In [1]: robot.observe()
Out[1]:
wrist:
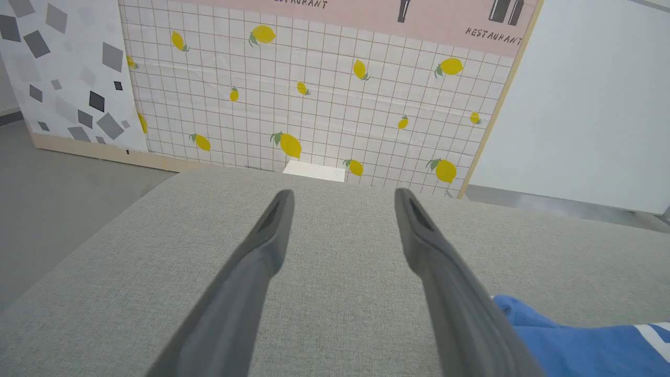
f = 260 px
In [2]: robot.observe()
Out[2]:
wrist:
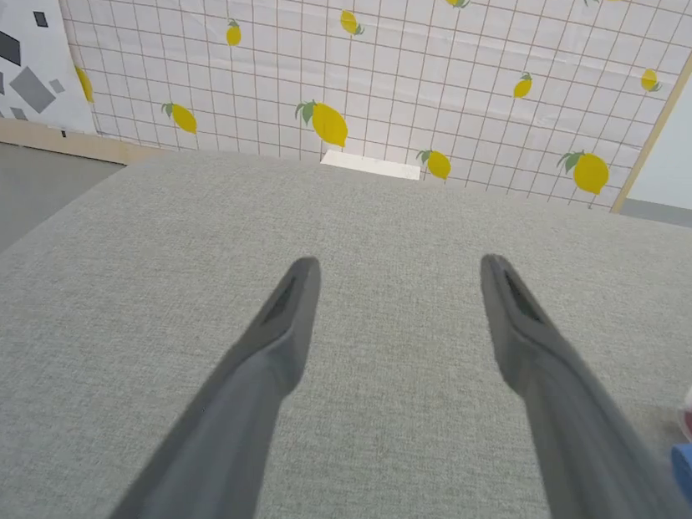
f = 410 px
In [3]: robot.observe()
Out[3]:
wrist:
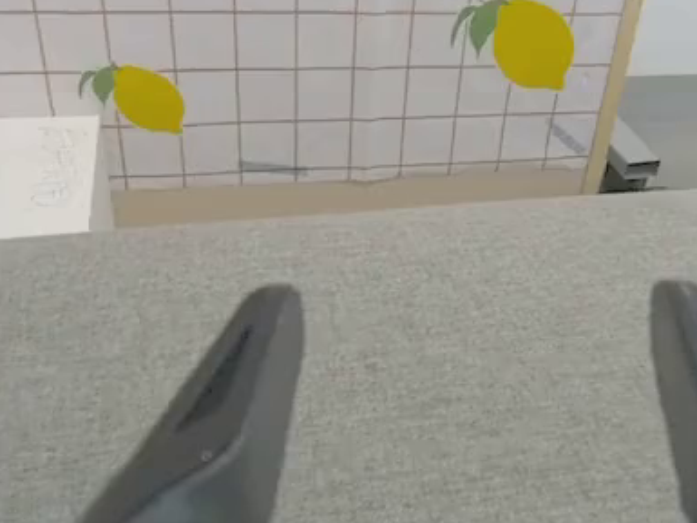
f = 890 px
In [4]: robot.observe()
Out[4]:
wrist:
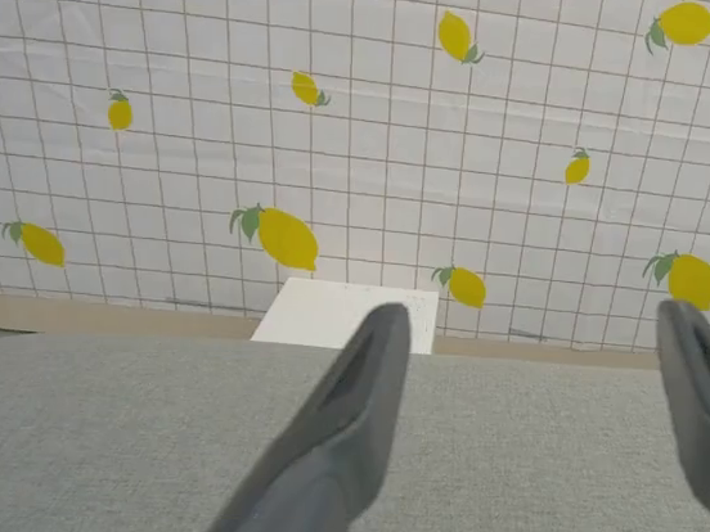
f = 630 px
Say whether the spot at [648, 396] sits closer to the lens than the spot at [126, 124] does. Yes
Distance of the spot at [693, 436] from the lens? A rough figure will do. Around 75 millimetres
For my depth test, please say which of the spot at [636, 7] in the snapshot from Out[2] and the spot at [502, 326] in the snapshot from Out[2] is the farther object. The spot at [636, 7] in the snapshot from Out[2]
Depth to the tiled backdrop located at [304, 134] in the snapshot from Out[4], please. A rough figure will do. Around 855 millimetres
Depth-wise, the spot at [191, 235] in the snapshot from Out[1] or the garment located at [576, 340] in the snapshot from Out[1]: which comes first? The garment located at [576, 340] in the snapshot from Out[1]
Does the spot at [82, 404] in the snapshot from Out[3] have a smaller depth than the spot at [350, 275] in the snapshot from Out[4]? Yes
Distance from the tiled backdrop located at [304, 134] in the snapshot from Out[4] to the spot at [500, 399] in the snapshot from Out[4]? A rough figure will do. Around 569 millimetres
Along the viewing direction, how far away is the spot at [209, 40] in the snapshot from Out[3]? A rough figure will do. Around 732 millimetres
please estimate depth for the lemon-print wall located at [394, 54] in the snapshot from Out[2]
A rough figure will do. Around 780 millimetres
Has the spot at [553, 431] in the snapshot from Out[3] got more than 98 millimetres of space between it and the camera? Yes
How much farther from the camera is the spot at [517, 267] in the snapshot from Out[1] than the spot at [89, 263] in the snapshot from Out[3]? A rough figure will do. 52 millimetres
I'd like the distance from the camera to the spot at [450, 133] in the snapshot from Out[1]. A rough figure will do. Around 891 millimetres
